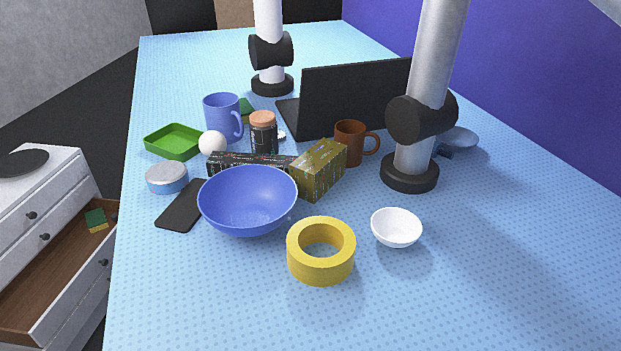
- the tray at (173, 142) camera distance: 91.0 cm.
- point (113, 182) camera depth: 214.4 cm.
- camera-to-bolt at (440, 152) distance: 84.7 cm.
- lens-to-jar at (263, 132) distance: 80.6 cm.
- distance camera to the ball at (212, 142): 81.7 cm.
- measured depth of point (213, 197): 69.5 cm.
